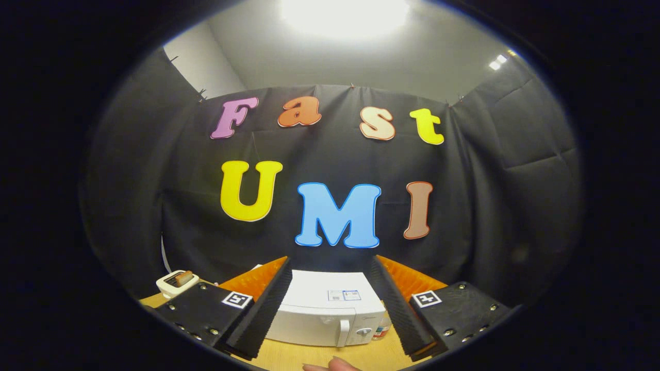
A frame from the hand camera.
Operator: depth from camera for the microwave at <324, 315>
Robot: Maybe 28.0 cm.
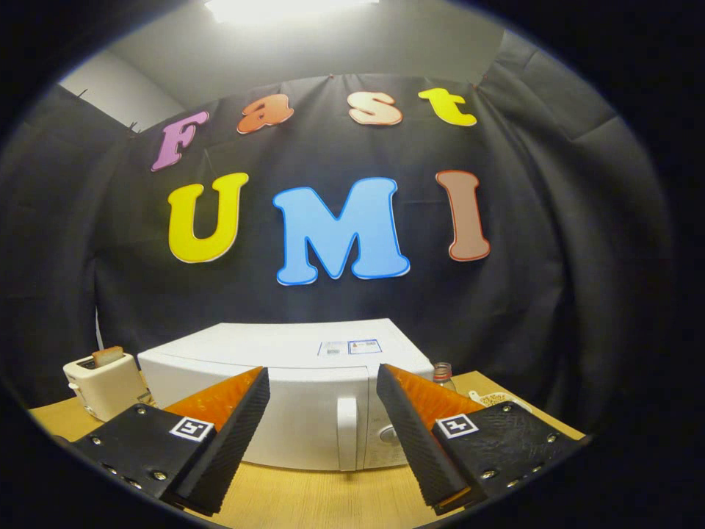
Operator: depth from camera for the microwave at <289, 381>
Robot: Maybe 21.6 cm.
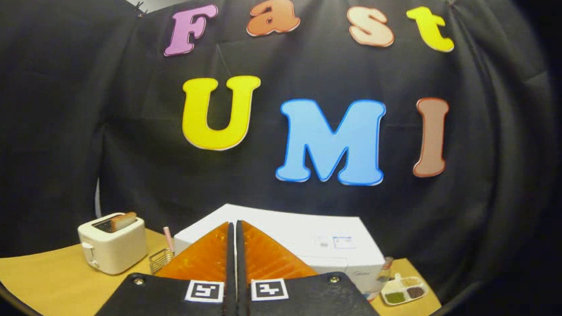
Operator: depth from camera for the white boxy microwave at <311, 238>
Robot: Maybe 43.7 cm.
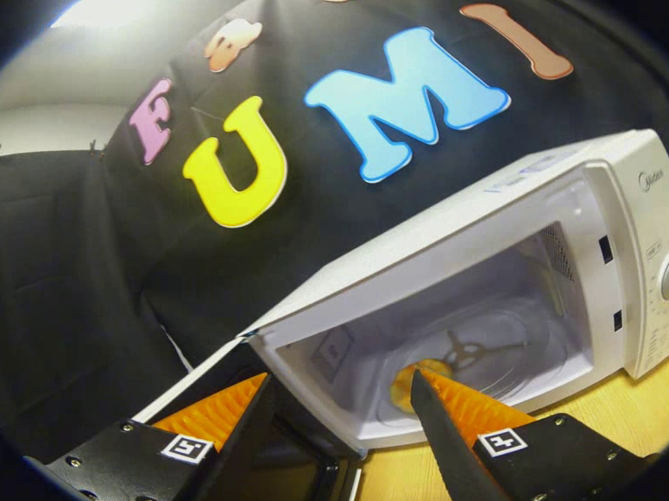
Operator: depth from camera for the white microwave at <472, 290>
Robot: Maybe 42.3 cm.
